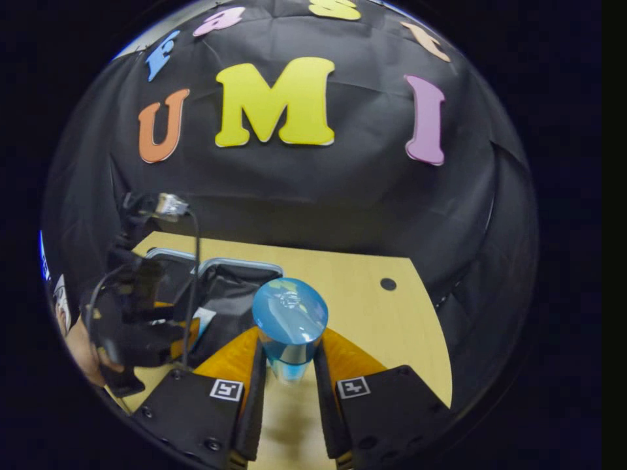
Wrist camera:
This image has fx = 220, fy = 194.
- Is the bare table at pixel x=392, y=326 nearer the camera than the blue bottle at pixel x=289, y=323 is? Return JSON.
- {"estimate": false}
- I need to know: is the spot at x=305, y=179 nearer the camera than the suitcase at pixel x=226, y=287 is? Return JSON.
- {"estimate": false}
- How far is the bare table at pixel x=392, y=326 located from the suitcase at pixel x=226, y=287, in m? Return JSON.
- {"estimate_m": 0.434}
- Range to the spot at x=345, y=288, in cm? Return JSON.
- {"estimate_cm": 56.4}
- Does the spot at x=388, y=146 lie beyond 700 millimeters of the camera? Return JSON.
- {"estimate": false}
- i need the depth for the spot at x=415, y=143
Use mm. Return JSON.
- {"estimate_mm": 553}
